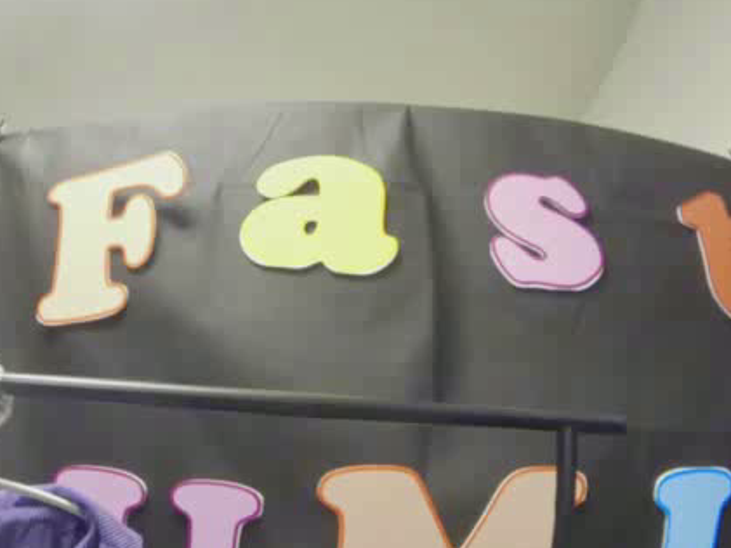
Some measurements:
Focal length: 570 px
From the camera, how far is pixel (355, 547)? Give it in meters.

0.606 m

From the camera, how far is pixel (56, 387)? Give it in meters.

0.342 m

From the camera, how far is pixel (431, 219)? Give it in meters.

0.937 m

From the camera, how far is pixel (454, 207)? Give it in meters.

0.956 m

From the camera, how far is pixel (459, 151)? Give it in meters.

1.039 m

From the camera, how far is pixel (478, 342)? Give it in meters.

0.811 m

